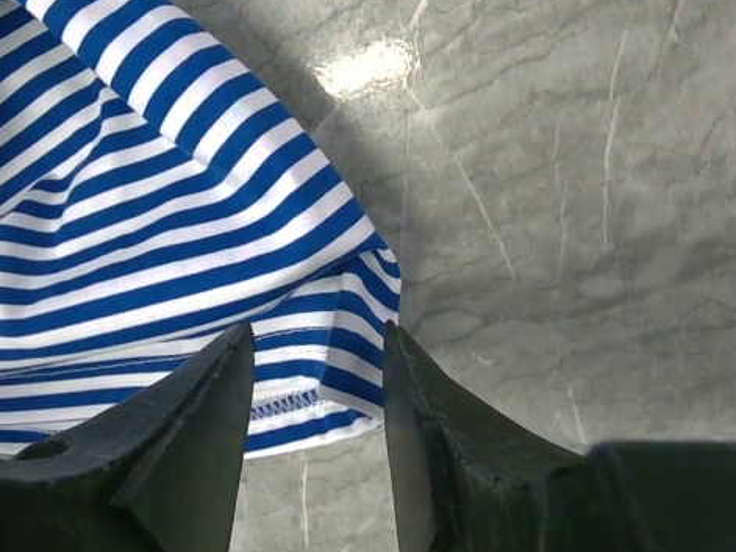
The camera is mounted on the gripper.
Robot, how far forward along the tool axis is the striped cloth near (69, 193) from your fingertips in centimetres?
5.2 cm

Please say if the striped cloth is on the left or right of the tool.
Left

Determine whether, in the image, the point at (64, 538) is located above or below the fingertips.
Below

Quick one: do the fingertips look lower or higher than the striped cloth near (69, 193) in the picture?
Lower

